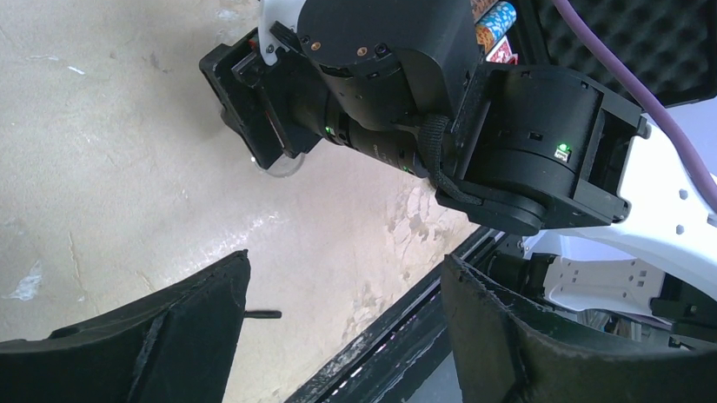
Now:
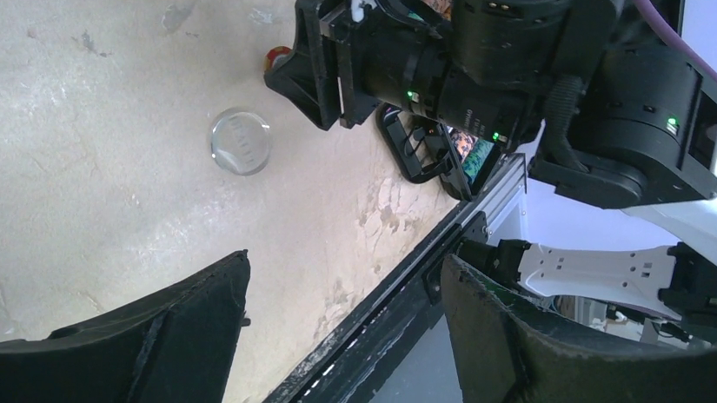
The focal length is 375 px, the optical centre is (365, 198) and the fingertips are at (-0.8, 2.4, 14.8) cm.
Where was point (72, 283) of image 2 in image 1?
[131, 263]
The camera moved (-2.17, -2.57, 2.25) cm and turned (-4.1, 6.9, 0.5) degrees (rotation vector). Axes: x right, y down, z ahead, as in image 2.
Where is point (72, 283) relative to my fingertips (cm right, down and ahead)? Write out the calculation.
Match in image 1: (131, 263)
Lens distortion: small
Corrected for the turn = (131, 263) rotated by (4.1, -6.9, -0.5) degrees = (66, 243)
Disparity in y = 243 - 283 = -40 px
Pixels from centre = 243 - 198 = 45 px
Depth = (focal length * move down - pixels from centre * move ahead) / disparity = (375 * (-2.57) - 45 * 2.25) / (-40) = (-963.75 - 101.25) / (-40) = -1065 / (-40) = 26.6 cm
Right of the camera: about -21.1 cm
Down from the camera: about 6.1 cm
From the fingertips = (right, down, depth) - fingertips = (-21.1, 6.1, 26.6) - (-0.8, 2.4, 14.8) = (-20.3, 3.7, 11.8) cm
Would closing now pinch that exact spot? no
